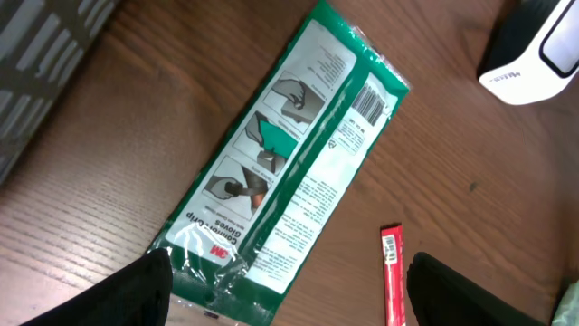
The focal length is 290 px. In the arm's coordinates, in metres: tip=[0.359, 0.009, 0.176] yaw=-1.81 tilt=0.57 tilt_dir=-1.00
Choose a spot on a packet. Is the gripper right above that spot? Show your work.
Packet: at (244, 225)
Going straight down, the gripper lands at: (209, 191)
Error right in the picture ≈ 0.031 m
Error up in the picture ≈ -0.033 m
Picture right, in the arm's axes = (cos(yaw), sin(yaw)) = (cos(-1.81), sin(-1.81)) = (-0.237, -0.972)
Picture up, in the arm's axes = (-sin(yaw), cos(yaw)) = (0.972, -0.237)
Move = error right × picture right + error up × picture up = 0.031 × (-0.237, -0.972) + (-0.033) × (0.972, -0.237) = (-0.039, -0.022) m
New position = tip + move = (0.359, 0.009) + (-0.039, -0.022) = (0.320, -0.013) m
Length of the move = √((-0.039)² + (-0.022)²) = 0.045 m
Lined up (within 0.02 m)? 0.045 ≥ 0.02, so no
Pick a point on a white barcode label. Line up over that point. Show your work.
White barcode label: at (389, 240)
Going straight down, the gripper lands at: (209, 191)
Error right in the picture ≈ 0.203 m
Error up in the picture ≈ -0.069 m
Picture right, in the arm's axes = (cos(yaw), sin(yaw)) = (cos(-1.81), sin(-1.81)) = (-0.237, -0.972)
Picture up, in the arm's axes = (-sin(yaw), cos(yaw)) = (0.972, -0.237)
Move = error right × picture right + error up × picture up = 0.203 × (-0.237, -0.972) + (-0.069) × (0.972, -0.237) = (-0.115, -0.181) m
New position = tip + move = (0.359, 0.009) + (-0.115, -0.181) = (0.244, -0.172) m
Length of the move = √((-0.115)² + (-0.181)²) = 0.214 m
Lined up before the move (within 0.02 m)? 0.214 ≥ 0.02, so no
